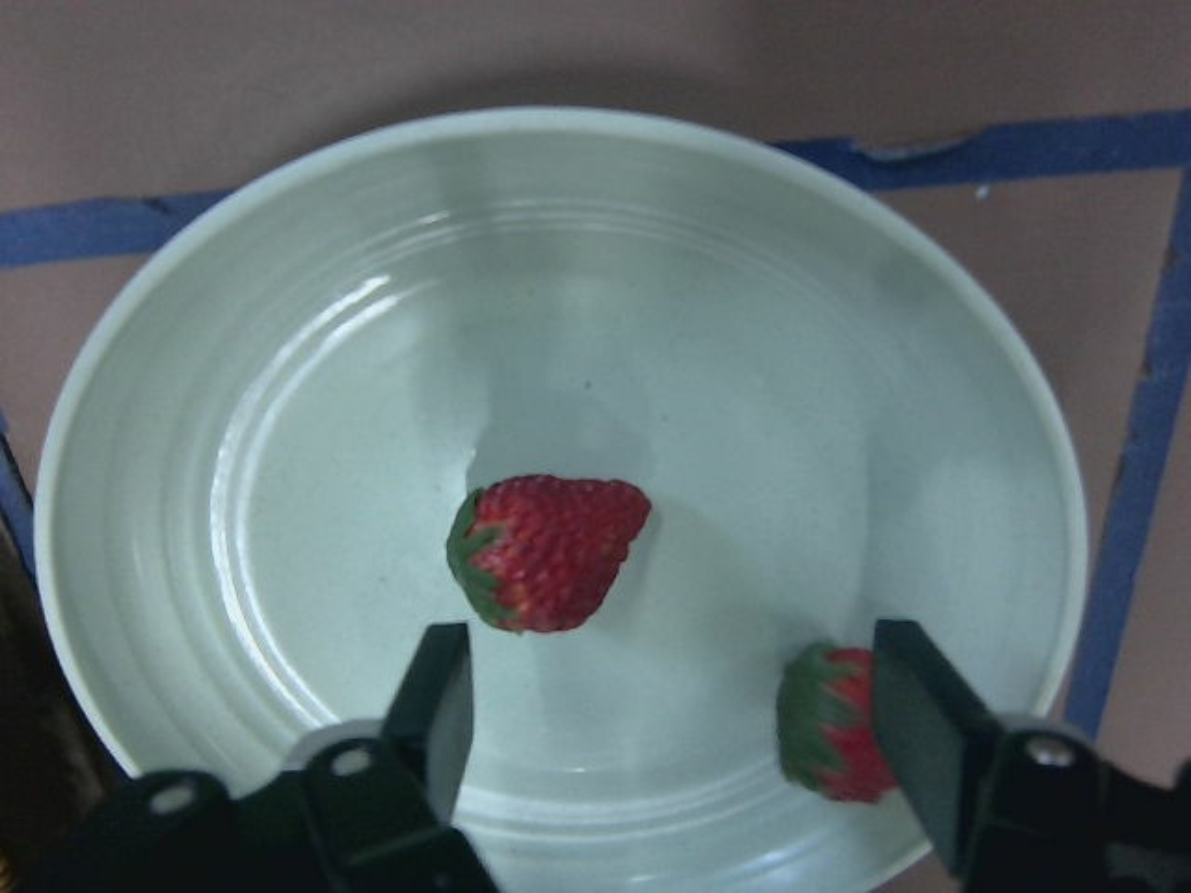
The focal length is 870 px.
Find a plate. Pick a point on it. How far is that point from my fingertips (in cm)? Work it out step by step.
Where the fingertips would meet: pixel (672, 654), depth ≈ 15.9 cm
Plate: pixel (449, 306), depth ≈ 15.0 cm
Ahead = object depth - fingertip depth = 15.0 - 15.9 = -0.9 cm
Right of the fingertips ≈ -3.9 cm
Down from the fingertips ≈ -6.2 cm
Distance = √(ahead² + right² + down²) = √((-0.9)² + (-3.9)² + (-6.2)²) = 7.4 cm
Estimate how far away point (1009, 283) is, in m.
0.157
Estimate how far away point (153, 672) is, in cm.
17.4
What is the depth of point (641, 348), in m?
0.155
